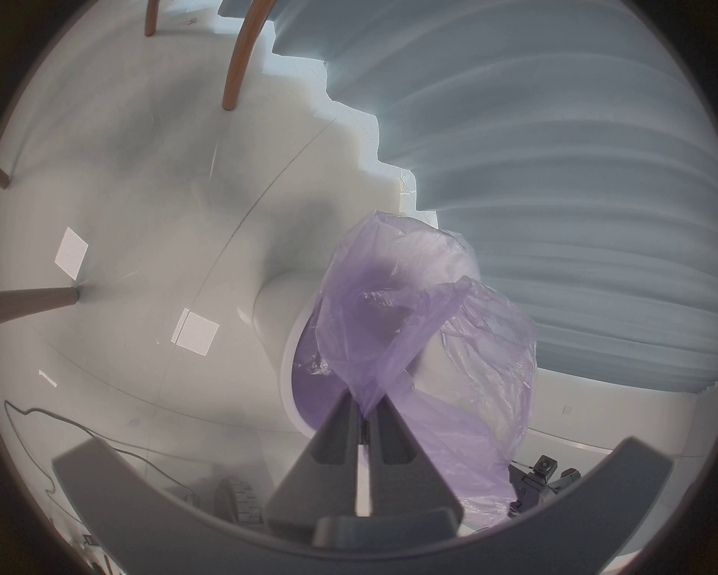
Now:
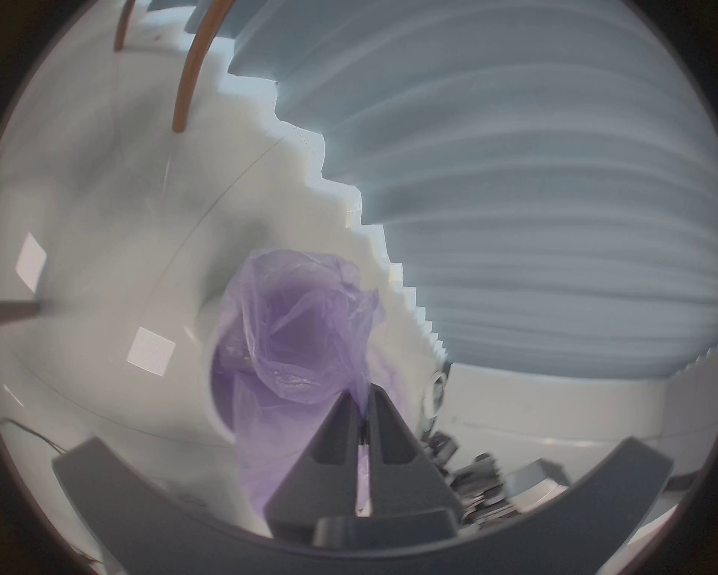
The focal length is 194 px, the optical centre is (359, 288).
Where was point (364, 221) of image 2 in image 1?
[419, 206]
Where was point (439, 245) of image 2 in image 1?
[496, 233]
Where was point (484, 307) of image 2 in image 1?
[535, 301]
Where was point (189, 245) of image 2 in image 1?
[247, 226]
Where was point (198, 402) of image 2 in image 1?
[249, 386]
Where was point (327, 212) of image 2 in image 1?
[383, 196]
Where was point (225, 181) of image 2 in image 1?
[281, 162]
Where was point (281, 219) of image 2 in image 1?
[339, 202]
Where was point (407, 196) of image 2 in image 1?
[465, 180]
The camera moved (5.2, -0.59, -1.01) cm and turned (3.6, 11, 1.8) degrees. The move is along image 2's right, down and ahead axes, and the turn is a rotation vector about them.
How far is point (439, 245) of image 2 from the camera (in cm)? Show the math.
Same point in image 1: (496, 233)
Lens distortion: too large to triangulate
Estimated depth ≈ 63.8 cm
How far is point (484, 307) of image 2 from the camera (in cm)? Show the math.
Same point in image 1: (535, 301)
Lens distortion: too large to triangulate
Estimated depth ≈ 81.1 cm
